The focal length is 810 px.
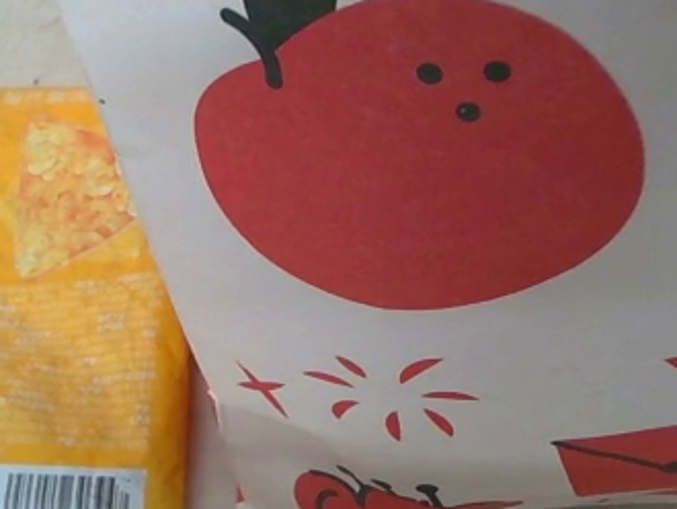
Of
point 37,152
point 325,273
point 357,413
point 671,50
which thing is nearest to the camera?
point 671,50

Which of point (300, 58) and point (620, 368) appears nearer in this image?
point (300, 58)

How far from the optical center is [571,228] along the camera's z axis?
0.252 feet

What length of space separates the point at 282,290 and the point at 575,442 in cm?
4.5

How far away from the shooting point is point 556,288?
0.272ft

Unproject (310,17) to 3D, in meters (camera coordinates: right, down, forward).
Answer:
(-0.002, -0.019, 0.063)

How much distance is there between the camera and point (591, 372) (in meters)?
0.093

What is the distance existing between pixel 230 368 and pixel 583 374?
43mm

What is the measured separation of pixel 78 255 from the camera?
18.5 cm

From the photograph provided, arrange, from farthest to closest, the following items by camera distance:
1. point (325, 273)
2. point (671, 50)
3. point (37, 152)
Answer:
point (37, 152) → point (325, 273) → point (671, 50)

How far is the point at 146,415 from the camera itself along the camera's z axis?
0.530 ft

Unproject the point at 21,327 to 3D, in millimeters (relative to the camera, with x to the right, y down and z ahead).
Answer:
(-69, 16, 174)

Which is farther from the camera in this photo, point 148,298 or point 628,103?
point 148,298

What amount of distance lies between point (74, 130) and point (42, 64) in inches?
2.33

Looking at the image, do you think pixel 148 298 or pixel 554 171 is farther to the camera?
pixel 148 298

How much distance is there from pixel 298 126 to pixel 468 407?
0.157ft

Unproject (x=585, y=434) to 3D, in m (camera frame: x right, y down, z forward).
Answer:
(0.031, 0.023, 0.104)

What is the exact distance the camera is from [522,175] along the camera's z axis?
7.2 cm

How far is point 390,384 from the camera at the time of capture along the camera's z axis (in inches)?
3.97

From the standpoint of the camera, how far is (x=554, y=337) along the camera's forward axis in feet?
0.292

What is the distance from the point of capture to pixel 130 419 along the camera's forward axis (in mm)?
161
